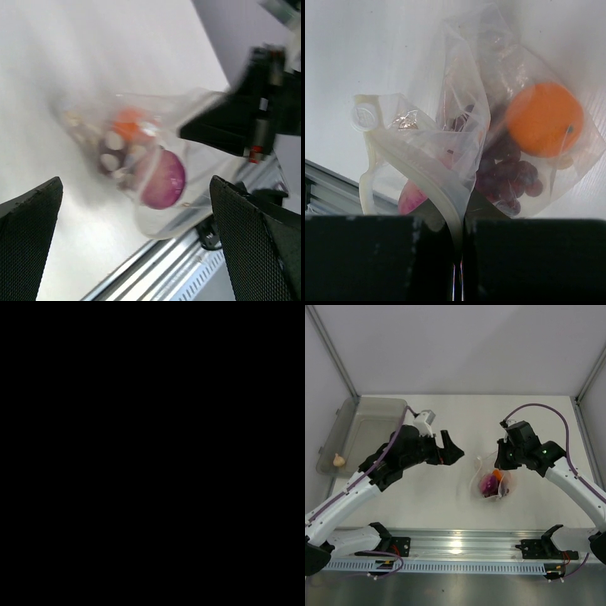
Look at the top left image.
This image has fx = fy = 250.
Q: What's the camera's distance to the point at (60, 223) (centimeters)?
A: 37.4cm
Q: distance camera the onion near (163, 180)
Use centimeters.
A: 30.0cm
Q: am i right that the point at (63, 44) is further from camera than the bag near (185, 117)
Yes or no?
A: yes
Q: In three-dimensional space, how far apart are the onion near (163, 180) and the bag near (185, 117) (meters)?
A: 0.080m
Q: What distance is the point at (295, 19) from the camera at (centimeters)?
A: 19.3cm
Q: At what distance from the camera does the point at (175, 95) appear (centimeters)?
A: 57.2cm
